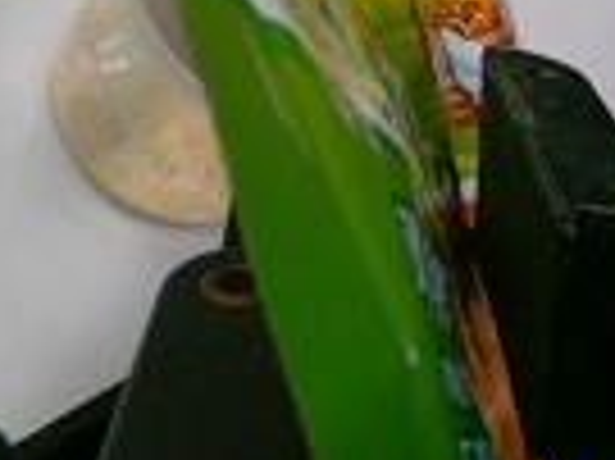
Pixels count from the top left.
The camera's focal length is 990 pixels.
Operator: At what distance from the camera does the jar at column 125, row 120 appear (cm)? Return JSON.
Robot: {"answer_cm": 28.0}
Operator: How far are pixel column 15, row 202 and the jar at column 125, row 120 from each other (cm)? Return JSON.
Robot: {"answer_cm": 3.7}
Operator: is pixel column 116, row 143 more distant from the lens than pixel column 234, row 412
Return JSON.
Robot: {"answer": true}
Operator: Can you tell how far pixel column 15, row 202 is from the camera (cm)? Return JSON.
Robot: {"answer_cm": 27.1}
